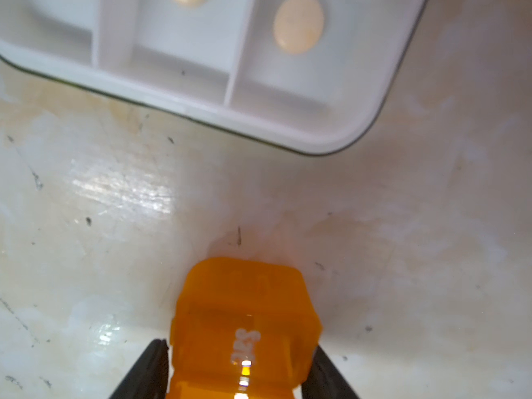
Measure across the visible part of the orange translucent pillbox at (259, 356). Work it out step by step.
Real size ≈ 4.1 cm
Edges: (170, 342), (310, 365)
Apparent size = √((310 − 170)² + (365 − 342)²) = 142 px
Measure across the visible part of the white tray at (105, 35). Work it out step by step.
Real size ≈ 8.8 cm
Edges: (5, 59), (399, 59)
Apparent size = 399 − 5 = 394 px
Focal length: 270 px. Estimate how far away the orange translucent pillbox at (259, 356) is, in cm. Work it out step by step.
Depth = focal length × real size / apparent size = 270 × 4.1 / 142 = 7.8 cm
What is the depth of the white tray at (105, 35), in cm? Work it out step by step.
Depth = focal length × real size / apparent size = 270 × 8.8 / 394 = 6.0 cm
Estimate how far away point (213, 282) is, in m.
0.083
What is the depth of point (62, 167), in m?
0.086
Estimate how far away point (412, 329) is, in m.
0.101
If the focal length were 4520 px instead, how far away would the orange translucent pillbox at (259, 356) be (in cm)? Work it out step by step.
Depth = focal length × real size / apparent size = 4520 × 4.1 / 142 = 130.5 cm
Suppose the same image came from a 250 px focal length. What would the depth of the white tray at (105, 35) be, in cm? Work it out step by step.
Depth = focal length × real size / apparent size = 250 × 8.8 / 394 = 5.6 cm
